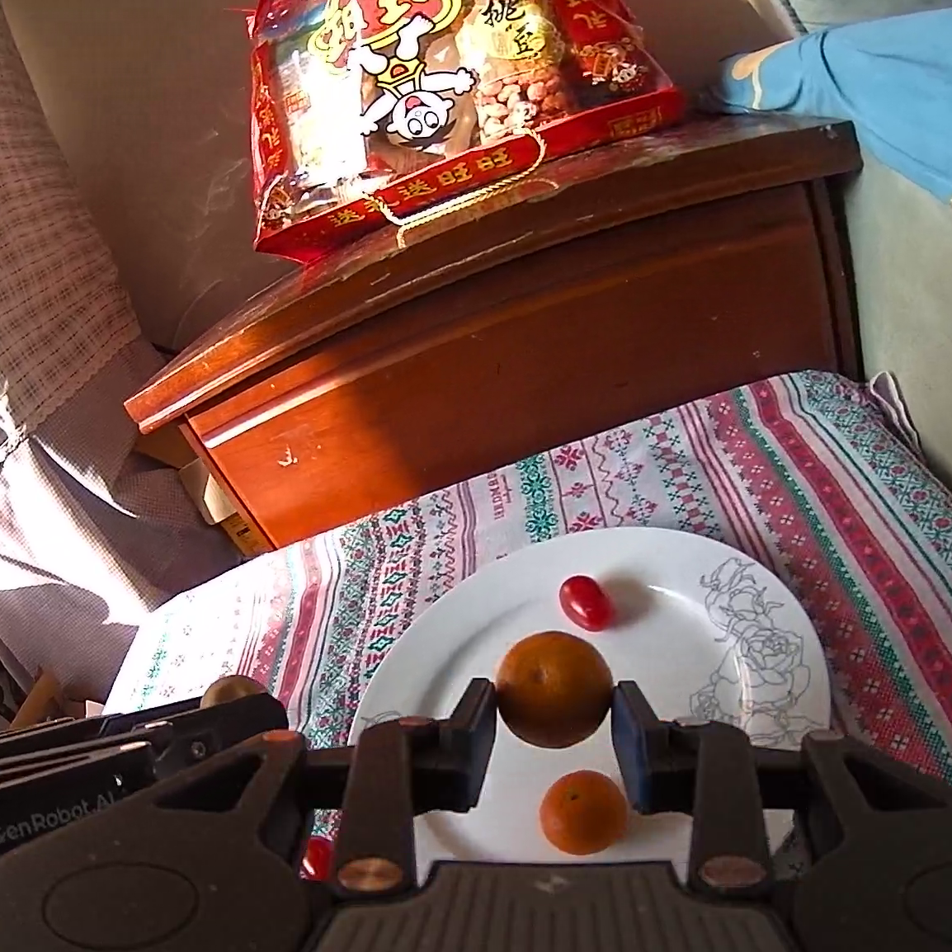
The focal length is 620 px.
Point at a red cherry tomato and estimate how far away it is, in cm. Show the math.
Location: (583, 600)
Endpoints: (566, 579), (603, 628)
Span in the image = sqrt((603 - 566)**2 + (628 - 579)**2) = 61 px
Actual span ~ 2.8 cm
Depth = focal length * actual span / span in the image = 620 * 2.8 / 61 = 28.5 cm
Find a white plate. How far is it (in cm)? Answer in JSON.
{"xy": [712, 637], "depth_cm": 25.1}
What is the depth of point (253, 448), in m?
0.39
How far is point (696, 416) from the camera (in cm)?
36.0
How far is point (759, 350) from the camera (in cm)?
35.1
